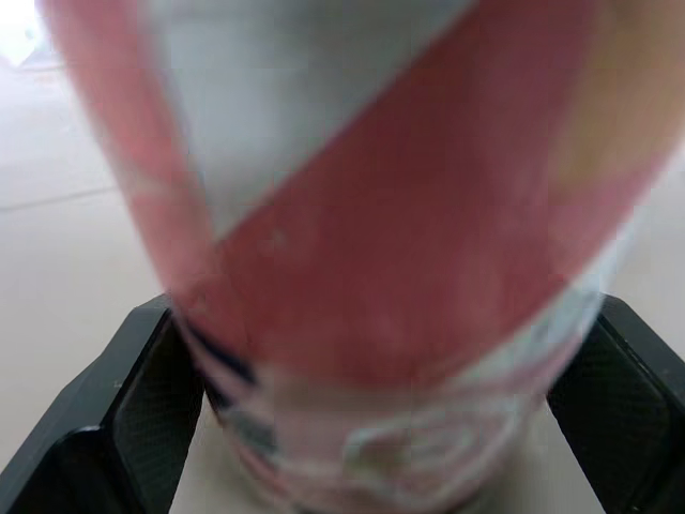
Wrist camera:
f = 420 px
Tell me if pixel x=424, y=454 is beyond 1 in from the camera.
yes
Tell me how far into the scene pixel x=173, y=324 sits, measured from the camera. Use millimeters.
approximately 72 mm
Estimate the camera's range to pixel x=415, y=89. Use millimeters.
approximately 74 mm
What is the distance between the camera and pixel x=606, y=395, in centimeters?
approximately 6.7 cm
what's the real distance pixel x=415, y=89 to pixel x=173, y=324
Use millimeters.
approximately 58 mm
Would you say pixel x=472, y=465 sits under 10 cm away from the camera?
yes
